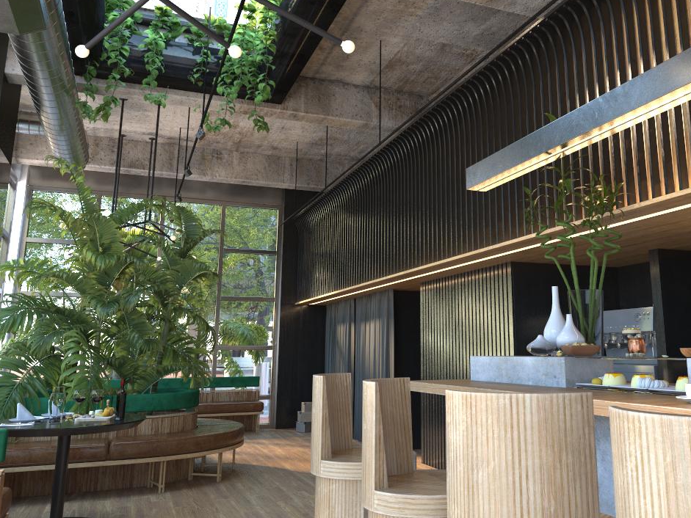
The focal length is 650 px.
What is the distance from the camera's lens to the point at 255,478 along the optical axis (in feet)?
22.4

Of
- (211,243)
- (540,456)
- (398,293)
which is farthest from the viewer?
(211,243)

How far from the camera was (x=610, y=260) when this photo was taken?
5.73 meters

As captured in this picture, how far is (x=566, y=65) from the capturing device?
4279 mm

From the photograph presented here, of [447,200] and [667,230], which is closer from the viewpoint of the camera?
[667,230]

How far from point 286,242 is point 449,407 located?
9.66 metres

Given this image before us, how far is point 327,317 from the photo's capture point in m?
11.4

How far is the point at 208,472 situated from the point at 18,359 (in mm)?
2179

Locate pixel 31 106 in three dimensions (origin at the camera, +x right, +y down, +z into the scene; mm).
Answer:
(-4157, -2041, 9066)

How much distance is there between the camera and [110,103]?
6295mm

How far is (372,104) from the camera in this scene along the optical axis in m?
7.96

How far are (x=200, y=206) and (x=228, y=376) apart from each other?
114 inches

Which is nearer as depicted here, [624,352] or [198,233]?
[624,352]

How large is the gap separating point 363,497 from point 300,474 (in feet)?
15.0

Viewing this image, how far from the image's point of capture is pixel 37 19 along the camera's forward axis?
445cm

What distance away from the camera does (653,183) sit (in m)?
3.47

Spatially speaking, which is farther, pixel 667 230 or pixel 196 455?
pixel 196 455

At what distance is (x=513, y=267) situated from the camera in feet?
19.1

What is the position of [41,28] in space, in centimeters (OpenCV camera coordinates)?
(-206, -157, 458)

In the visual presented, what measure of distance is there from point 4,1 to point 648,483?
14.5 ft

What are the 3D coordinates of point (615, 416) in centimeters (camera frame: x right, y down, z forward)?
(56, 33, 133)

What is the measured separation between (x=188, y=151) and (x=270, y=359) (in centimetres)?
372

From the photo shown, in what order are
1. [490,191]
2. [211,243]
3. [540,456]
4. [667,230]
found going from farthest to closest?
1. [211,243]
2. [490,191]
3. [667,230]
4. [540,456]
